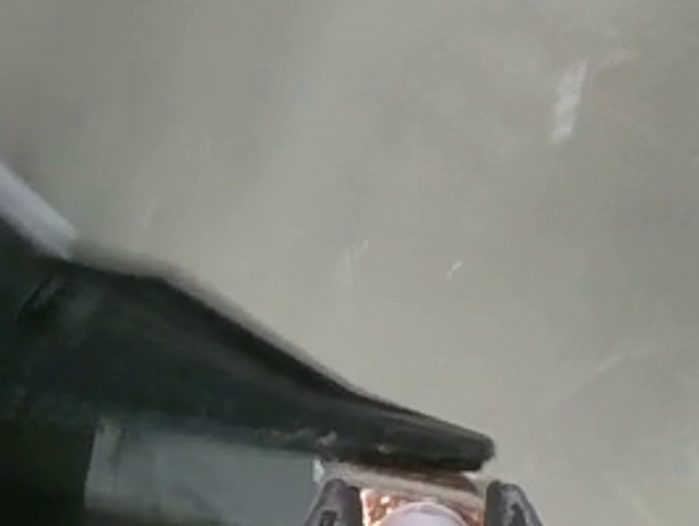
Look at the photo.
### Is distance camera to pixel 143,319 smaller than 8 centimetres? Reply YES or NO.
NO.

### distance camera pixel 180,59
47.0 centimetres.

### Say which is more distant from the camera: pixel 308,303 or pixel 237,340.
Pixel 308,303.

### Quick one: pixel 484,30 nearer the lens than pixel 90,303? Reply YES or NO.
NO.

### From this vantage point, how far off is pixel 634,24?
35.2 centimetres.

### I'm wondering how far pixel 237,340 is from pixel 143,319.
5.0 centimetres.

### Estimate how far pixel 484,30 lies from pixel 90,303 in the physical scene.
26.8 centimetres.

